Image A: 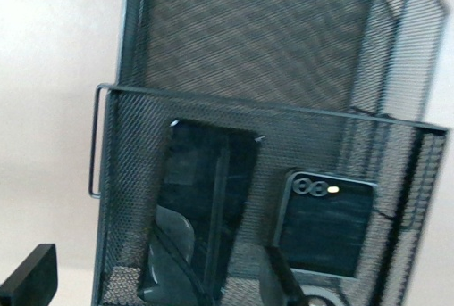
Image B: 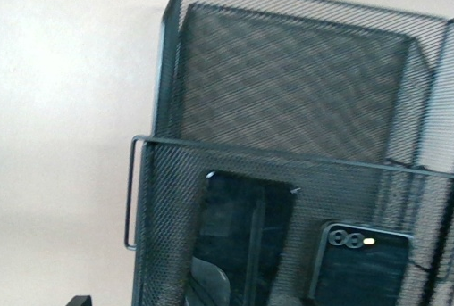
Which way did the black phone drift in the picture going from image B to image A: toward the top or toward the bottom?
toward the top
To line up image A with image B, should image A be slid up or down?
down
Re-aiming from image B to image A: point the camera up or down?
down
